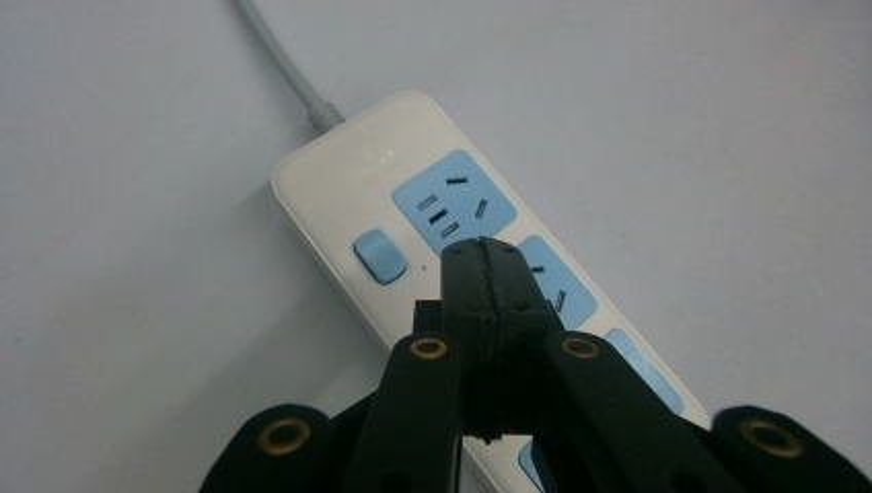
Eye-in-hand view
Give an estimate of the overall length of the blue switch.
2 cm
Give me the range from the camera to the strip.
16 cm
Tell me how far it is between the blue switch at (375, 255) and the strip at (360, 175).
3 cm
